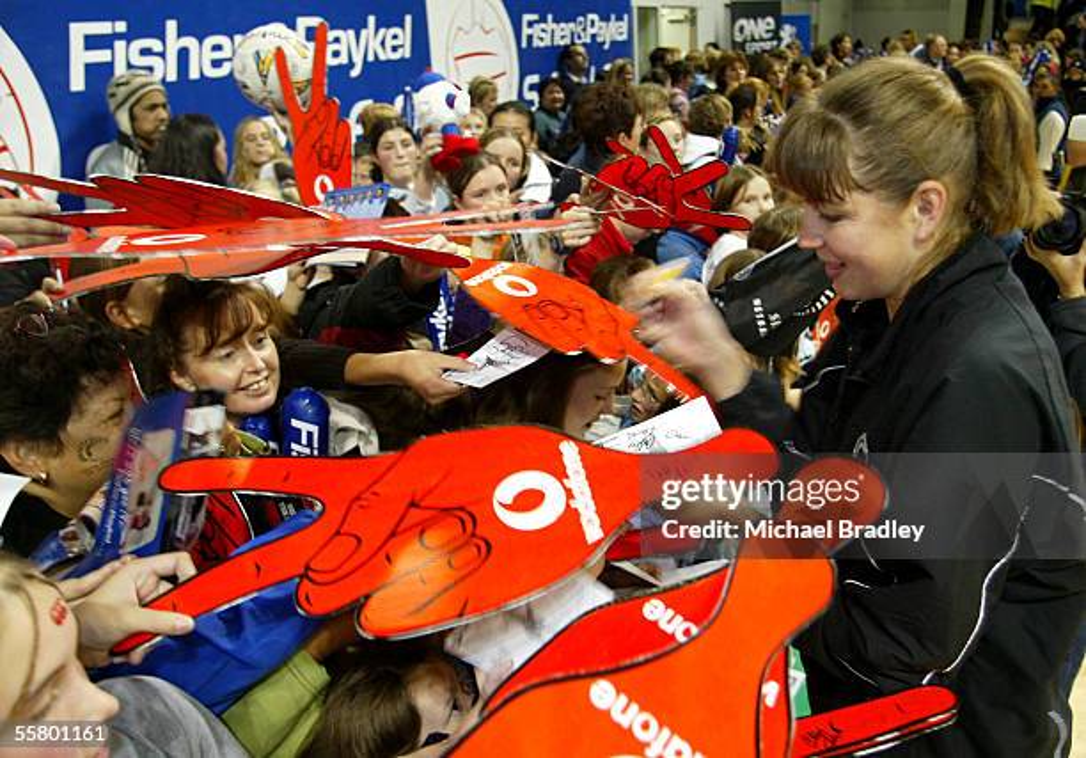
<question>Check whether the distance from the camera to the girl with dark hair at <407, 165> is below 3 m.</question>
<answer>No</answer>
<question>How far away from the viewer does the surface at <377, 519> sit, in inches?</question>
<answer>Its depth is about 85.2 in.</answer>
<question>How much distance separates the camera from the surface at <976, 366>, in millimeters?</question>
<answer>It's 2305 mm away.</answer>
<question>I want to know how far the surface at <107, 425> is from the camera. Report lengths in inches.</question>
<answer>Looks like 98.2 in.</answer>
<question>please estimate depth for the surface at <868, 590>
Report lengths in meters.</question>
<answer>I'd say 2.308 m.</answer>
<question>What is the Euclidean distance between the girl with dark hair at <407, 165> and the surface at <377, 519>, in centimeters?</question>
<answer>About 296.6 cm.</answer>
